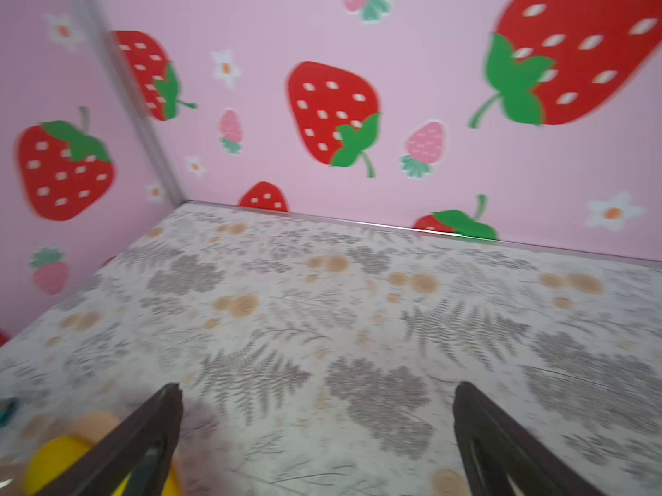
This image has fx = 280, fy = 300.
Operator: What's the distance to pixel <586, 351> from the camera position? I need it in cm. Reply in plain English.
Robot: Looking through the camera, pixel <586, 351> is about 34.7 centimeters away.
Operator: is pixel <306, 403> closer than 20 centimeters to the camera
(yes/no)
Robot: no
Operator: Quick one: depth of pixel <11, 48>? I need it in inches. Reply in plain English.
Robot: Along the camera's viewing axis, pixel <11, 48> is 17.4 inches out.
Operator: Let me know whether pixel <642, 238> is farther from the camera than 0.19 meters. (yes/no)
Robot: yes
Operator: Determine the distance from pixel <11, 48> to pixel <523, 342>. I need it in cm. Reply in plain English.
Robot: Measured in 3D, the distance from pixel <11, 48> to pixel <523, 342> is 90.4 centimeters.
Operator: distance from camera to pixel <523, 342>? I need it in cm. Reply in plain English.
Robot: The depth of pixel <523, 342> is 36.3 centimeters.
